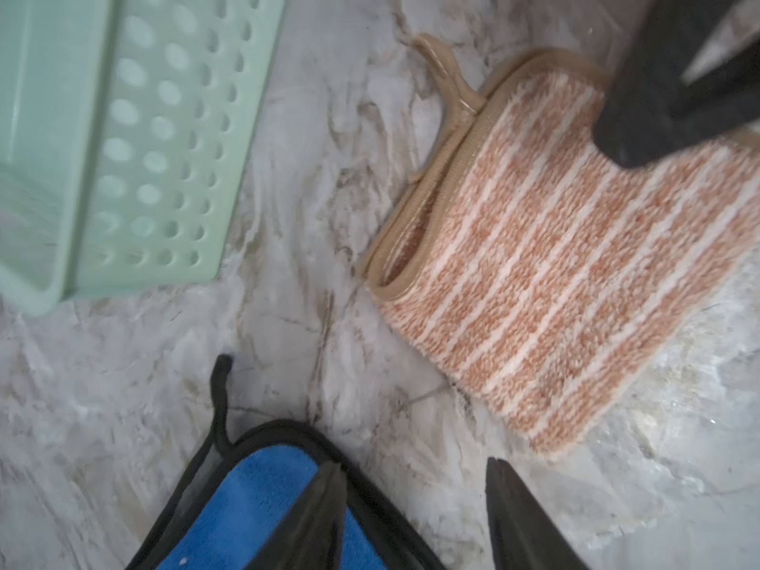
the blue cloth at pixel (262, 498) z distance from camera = 177 millimetres
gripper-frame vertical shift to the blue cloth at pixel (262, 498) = 88 millimetres down
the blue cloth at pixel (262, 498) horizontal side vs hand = Left
